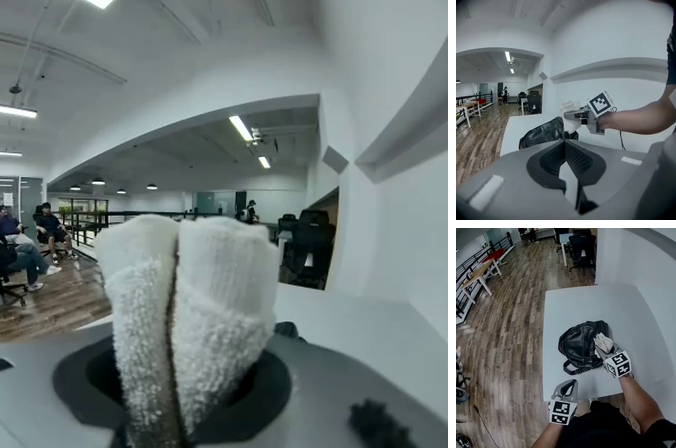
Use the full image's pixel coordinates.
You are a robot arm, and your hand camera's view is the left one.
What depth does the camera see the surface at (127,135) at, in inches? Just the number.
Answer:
86.0
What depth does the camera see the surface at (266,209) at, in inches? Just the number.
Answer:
234.7
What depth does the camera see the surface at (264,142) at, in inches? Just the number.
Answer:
157.7
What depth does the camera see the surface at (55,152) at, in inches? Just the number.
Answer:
142.3
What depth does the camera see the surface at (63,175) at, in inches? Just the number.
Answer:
136.3
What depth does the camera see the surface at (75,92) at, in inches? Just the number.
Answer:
86.2
